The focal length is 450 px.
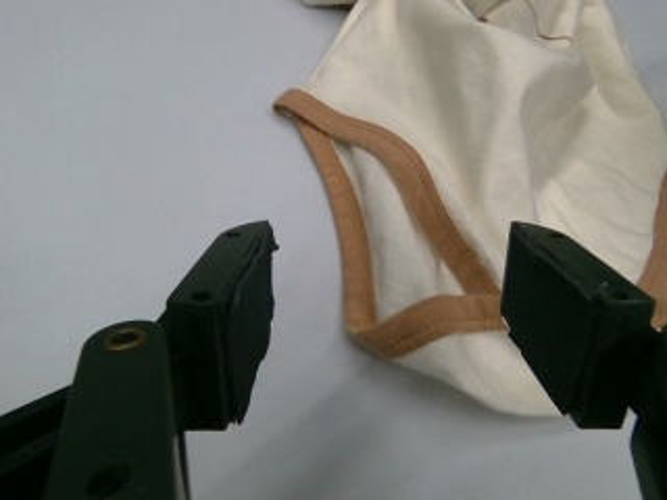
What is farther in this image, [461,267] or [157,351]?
[461,267]

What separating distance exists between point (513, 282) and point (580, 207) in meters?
0.134

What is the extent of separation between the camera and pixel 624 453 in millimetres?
136

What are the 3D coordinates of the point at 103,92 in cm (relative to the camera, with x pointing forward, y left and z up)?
(21.0, 10.4, 7.1)

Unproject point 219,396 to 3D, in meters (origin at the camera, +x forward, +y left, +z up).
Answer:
(0.072, 0.018, -0.023)

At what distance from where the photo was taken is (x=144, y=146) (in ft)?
0.629

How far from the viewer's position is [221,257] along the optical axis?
0.086 metres

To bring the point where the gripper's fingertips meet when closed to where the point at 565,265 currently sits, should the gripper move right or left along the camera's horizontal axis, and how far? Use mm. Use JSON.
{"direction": "right", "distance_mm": 26}

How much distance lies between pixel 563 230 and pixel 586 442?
3.56 inches

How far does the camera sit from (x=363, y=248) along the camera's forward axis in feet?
0.562

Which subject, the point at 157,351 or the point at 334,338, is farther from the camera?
the point at 334,338

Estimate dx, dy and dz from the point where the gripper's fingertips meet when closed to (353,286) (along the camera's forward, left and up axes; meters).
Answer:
(0.050, 0.009, -0.011)

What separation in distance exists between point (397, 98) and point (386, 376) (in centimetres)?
12.9

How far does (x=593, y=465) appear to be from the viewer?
13.3cm

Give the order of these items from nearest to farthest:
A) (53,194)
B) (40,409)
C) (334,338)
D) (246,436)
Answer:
(40,409), (246,436), (334,338), (53,194)

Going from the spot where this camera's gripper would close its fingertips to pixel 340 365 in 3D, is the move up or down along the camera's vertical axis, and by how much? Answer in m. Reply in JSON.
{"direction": "down", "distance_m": 0.035}

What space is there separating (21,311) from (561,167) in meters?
0.229

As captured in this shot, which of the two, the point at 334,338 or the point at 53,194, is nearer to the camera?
the point at 334,338

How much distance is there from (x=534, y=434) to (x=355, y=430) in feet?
0.185

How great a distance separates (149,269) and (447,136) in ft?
0.418

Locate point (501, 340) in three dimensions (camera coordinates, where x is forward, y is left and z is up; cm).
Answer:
(14.9, -5.6, -3.0)

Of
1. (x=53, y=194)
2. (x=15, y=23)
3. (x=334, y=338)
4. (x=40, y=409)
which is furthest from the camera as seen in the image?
(x=15, y=23)

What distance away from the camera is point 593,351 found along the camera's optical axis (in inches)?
2.74

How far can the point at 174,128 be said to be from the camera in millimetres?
201

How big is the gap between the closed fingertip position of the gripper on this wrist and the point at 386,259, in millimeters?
60

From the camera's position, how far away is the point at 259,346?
0.290 feet

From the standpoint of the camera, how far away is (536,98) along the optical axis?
0.642ft
